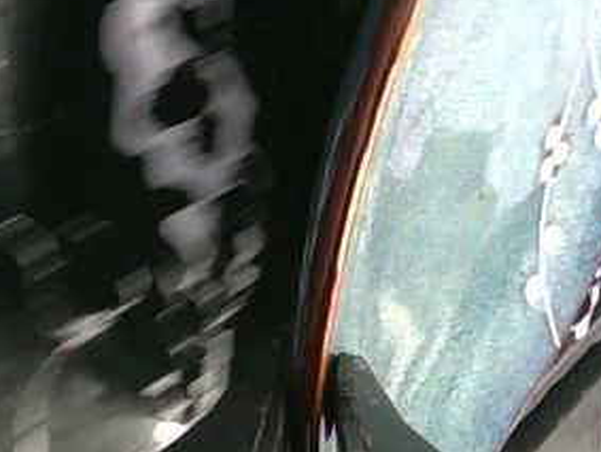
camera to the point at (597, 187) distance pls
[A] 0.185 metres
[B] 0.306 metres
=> B
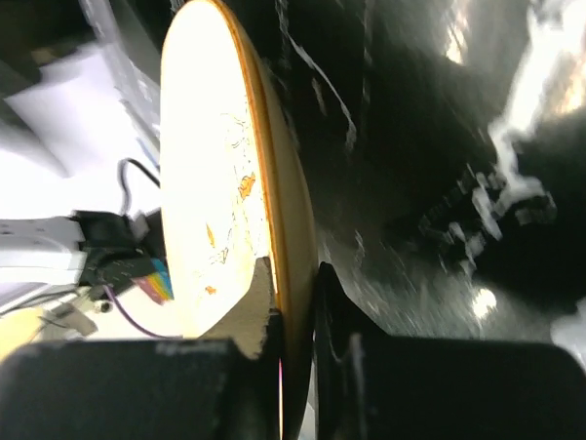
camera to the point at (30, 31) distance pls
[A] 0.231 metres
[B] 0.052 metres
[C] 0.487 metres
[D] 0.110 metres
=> A
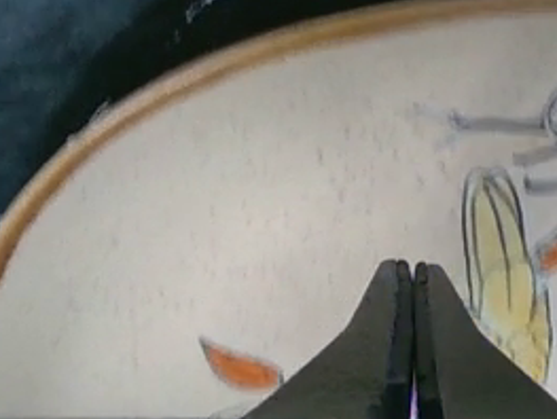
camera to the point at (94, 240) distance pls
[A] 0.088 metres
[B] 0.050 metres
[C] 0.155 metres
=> C
